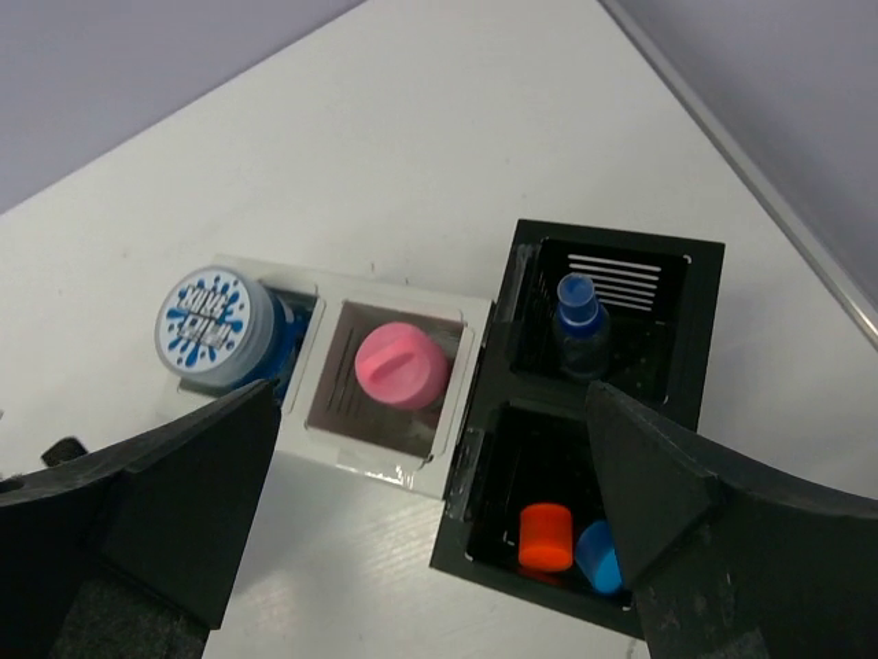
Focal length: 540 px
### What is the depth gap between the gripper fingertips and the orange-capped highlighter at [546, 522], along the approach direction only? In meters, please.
0.018 m from the fingertips.

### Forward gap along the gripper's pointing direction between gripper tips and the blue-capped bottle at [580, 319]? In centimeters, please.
9.2 cm forward.

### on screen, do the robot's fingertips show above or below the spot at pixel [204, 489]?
In the frame, the robot's fingertips are above the spot at pixel [204, 489].

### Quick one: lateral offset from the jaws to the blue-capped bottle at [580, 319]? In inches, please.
Close to 2.7 in to the right.

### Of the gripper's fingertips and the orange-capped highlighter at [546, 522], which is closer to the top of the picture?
The gripper's fingertips are closer to the top edge than the orange-capped highlighter at [546, 522].

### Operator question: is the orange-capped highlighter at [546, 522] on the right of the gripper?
yes

